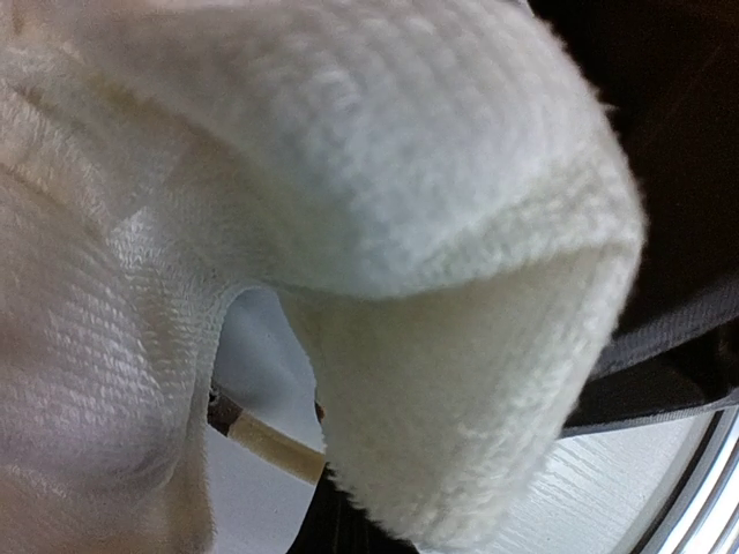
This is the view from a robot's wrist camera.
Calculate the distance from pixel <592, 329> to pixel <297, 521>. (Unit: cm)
13.7 cm
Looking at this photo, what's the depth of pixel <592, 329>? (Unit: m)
0.035 m
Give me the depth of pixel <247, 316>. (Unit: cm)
14.1 cm
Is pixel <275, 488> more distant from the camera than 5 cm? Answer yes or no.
Yes
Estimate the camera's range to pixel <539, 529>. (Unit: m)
0.123 m
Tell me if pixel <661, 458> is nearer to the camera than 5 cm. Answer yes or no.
No
